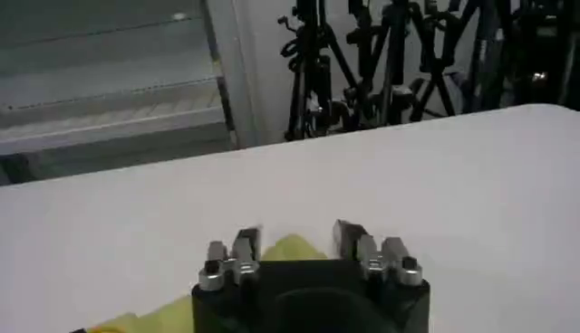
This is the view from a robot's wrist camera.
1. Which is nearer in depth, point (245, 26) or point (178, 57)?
point (178, 57)
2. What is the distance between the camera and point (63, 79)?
75.9 centimeters
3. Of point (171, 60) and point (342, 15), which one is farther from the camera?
point (342, 15)
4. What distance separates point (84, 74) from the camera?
76.0 centimeters
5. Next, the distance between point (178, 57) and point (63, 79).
29.7 centimeters
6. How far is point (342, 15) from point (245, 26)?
35.8 centimeters
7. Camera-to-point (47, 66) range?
74.9 centimeters
